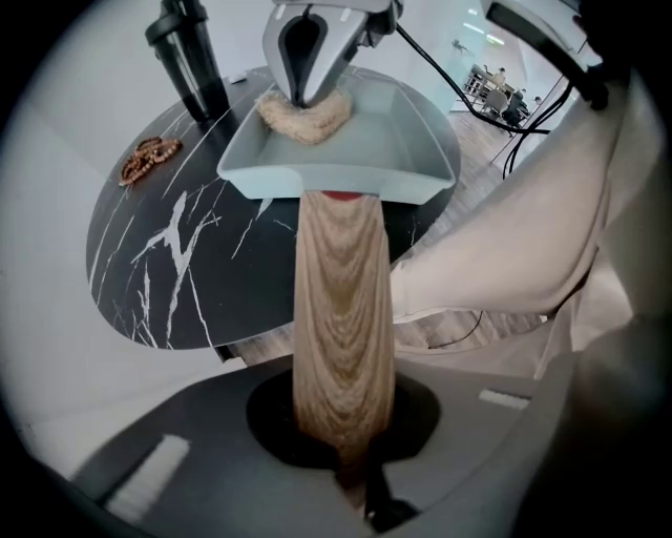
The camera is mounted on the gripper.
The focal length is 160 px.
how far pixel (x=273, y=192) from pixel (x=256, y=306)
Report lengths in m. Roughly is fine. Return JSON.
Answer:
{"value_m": 0.09}
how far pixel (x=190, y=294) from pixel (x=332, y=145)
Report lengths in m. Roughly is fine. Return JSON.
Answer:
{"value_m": 0.18}
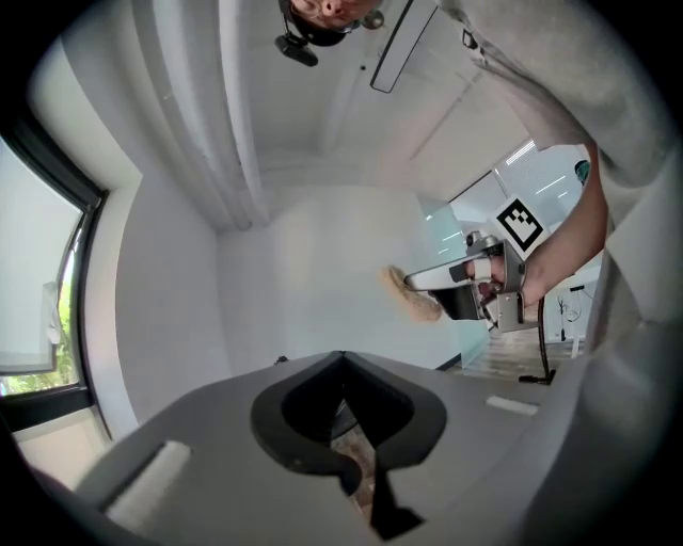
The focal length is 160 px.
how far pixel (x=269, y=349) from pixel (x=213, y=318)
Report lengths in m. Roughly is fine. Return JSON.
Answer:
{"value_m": 0.51}
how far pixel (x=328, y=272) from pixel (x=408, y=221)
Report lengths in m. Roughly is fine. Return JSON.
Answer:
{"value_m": 1.27}
